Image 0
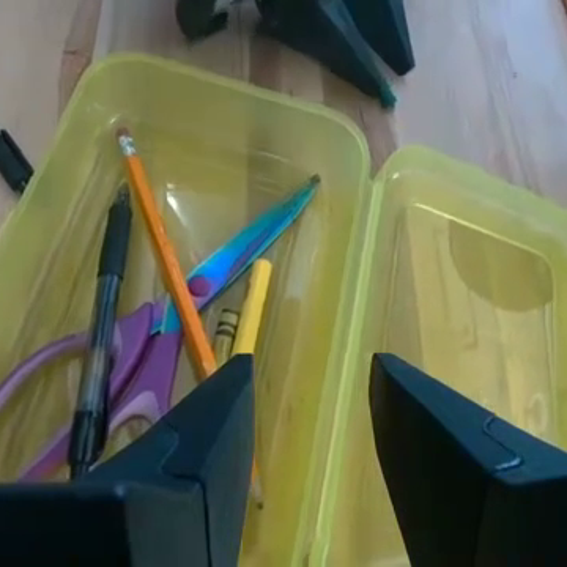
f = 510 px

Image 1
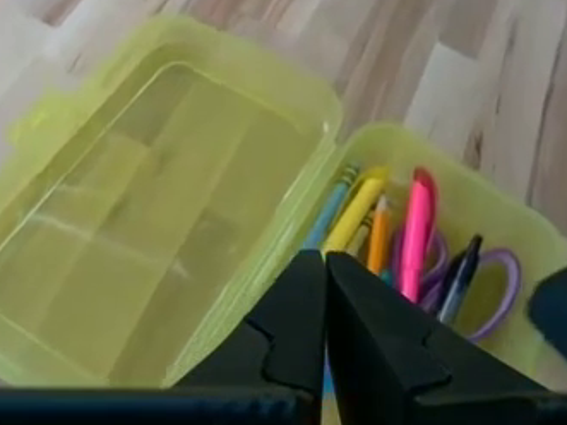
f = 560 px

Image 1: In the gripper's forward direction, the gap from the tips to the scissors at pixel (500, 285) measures 19.4 centimeters.
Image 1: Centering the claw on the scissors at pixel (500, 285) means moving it 12.1 centimeters right and 11.4 centimeters down.
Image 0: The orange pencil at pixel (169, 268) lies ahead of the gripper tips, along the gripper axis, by 12.2 centimeters.
